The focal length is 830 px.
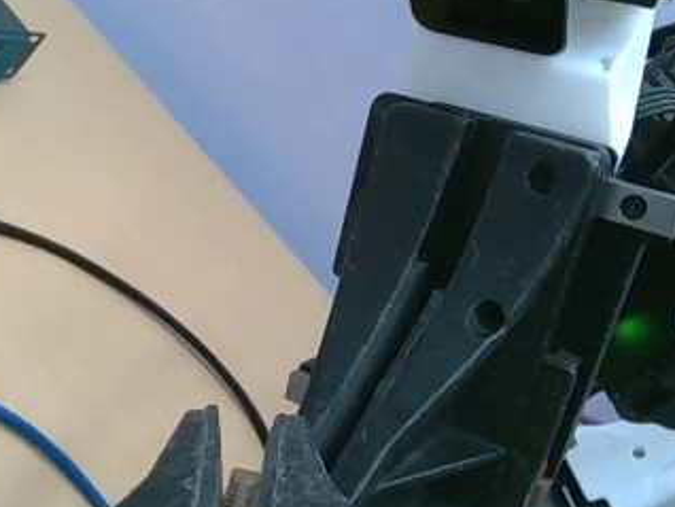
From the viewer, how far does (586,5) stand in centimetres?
20.0

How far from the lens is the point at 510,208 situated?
7.53 inches

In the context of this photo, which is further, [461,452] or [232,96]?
[232,96]

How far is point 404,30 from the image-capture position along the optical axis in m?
0.721

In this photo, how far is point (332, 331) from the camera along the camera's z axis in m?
0.190

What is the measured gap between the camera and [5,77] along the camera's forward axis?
0.566 meters

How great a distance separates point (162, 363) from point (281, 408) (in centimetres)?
10.8

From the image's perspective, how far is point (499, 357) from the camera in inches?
8.04

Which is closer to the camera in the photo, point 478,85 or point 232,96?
point 478,85

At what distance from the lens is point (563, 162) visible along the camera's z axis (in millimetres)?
189

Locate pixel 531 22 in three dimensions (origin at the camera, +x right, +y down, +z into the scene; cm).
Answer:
(4.5, -5.3, 20.2)

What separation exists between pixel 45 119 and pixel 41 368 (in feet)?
0.752

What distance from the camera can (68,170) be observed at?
0.563 m

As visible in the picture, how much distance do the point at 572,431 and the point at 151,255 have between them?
15.95 inches

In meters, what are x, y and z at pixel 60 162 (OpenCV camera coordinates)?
(-0.189, -0.062, 0.561)

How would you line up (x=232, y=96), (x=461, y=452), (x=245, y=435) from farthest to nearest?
(x=232, y=96)
(x=245, y=435)
(x=461, y=452)

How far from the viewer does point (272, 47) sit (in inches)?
29.46

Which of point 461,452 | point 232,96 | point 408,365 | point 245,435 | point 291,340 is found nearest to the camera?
point 408,365

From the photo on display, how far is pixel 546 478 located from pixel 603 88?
0.100 meters

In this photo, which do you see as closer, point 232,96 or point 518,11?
point 518,11

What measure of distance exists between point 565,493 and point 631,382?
6.26 inches

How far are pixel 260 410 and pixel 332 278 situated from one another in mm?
253

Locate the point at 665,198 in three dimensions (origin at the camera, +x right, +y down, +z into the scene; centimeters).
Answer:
(7.5, -1.2, 19.7)
